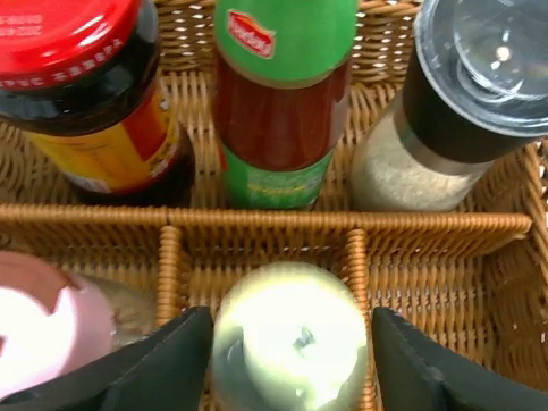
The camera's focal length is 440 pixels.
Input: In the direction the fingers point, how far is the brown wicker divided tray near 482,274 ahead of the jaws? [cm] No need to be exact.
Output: The approach-axis offset between the TCP and the brown wicker divided tray near 482,274 is 8 cm.
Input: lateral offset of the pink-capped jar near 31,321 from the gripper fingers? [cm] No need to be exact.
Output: The side-to-side move that centers the gripper on the pink-capped jar near 31,321 is 7 cm left.
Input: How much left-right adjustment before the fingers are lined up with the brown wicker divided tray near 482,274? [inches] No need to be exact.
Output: The lateral move that lines the hand up with the brown wicker divided tray near 482,274 is 4 in right.
